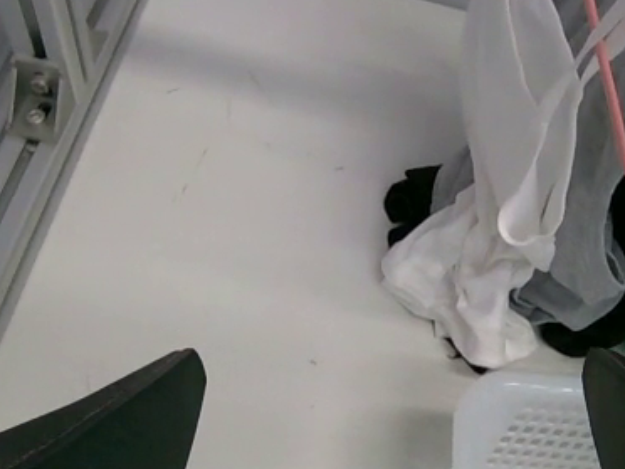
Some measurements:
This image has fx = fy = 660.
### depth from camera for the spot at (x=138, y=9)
~25.1 inches

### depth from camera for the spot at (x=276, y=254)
~20.6 inches

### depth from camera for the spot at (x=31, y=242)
~19.2 inches

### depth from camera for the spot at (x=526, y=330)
~19.0 inches

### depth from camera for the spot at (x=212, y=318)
~19.2 inches

